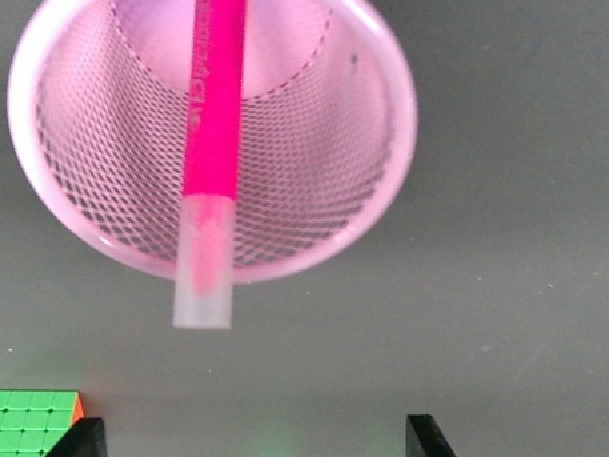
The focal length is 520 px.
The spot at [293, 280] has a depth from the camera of 298 millimeters.
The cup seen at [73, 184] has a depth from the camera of 128 millimeters.
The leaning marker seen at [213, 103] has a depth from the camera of 135 millimeters.
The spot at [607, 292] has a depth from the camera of 336 millimeters.
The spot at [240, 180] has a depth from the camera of 172 millimeters.
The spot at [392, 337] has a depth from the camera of 348 millimeters.
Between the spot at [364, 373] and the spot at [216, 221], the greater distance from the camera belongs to the spot at [364, 373].
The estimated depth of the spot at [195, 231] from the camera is 129 millimeters.
